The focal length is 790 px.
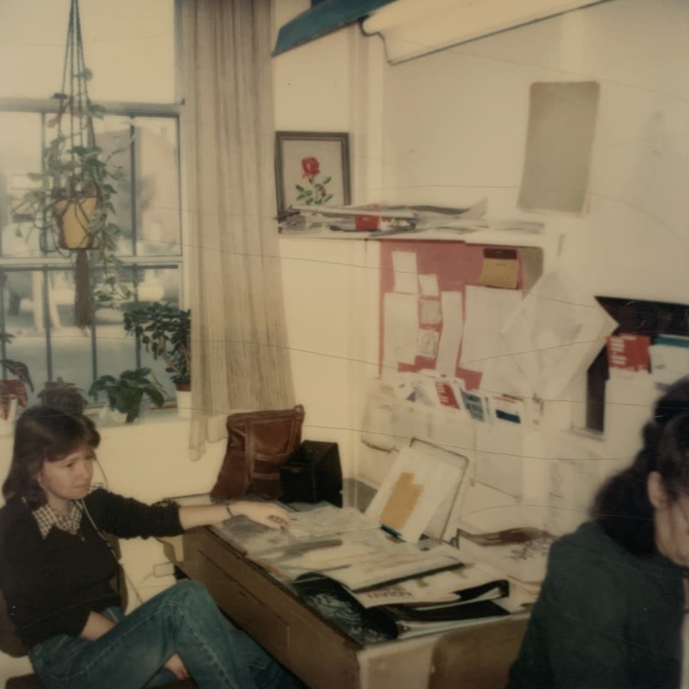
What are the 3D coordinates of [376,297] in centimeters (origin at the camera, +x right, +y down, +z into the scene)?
(9, -13, 213)

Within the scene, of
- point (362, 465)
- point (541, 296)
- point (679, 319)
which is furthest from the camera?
point (362, 465)

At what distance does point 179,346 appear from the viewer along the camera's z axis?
2.20 meters

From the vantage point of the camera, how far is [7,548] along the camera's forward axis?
1.85 metres

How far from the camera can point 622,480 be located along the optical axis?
1.51 m

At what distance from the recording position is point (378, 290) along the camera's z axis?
7.01 ft

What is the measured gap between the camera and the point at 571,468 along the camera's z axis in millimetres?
1633

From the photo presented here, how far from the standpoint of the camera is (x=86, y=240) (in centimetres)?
200

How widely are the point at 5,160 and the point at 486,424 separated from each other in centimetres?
129

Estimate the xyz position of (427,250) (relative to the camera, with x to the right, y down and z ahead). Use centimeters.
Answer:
(21, -24, 200)

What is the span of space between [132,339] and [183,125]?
58 cm

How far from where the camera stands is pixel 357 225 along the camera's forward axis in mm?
1950

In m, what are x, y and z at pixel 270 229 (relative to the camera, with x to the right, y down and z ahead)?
(-0.20, -0.31, 2.14)

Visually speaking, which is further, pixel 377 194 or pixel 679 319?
pixel 377 194

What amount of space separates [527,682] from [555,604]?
0.51 feet

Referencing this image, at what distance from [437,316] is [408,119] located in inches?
19.7

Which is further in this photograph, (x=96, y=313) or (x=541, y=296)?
(x=96, y=313)

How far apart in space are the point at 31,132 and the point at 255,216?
581 mm

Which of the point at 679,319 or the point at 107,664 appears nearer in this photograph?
the point at 679,319

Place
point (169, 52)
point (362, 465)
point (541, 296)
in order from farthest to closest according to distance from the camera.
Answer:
point (362, 465)
point (169, 52)
point (541, 296)

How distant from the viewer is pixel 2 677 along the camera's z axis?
223 cm

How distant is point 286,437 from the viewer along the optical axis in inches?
91.9

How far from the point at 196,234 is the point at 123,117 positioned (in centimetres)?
34
